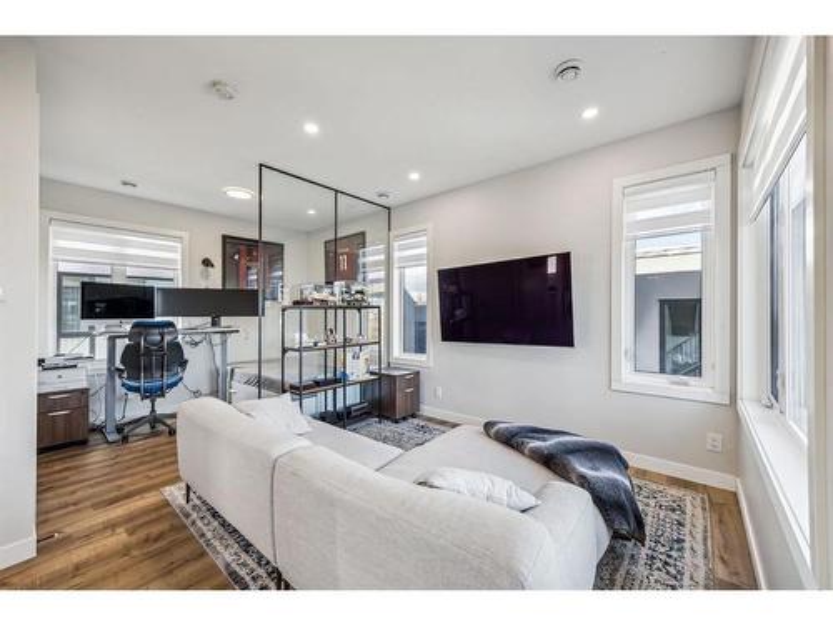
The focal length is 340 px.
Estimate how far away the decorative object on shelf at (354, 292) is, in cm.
374.4
